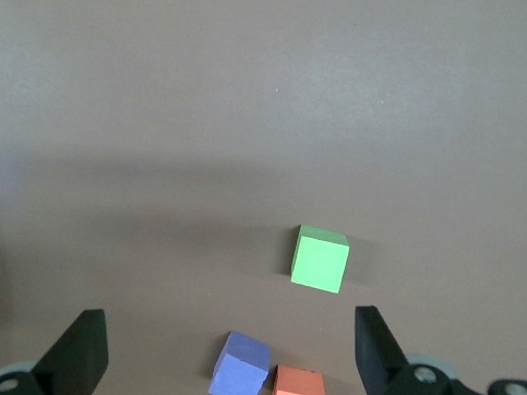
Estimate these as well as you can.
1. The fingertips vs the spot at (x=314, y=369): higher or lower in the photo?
Higher.
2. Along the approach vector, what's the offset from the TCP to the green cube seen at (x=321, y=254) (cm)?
33.6 centimeters.
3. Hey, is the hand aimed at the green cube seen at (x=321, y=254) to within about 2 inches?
No.
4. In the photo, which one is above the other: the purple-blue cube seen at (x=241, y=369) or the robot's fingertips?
The robot's fingertips.
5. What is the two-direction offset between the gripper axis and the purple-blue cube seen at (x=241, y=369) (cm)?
0.9 centimeters left, 24.3 centimeters down.
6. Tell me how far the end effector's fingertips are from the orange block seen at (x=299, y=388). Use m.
0.450 meters.
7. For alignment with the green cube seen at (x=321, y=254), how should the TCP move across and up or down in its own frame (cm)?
8.8 centimeters right, 9.5 centimeters down.
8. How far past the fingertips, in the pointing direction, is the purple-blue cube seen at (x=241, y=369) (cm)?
33.4 centimeters.
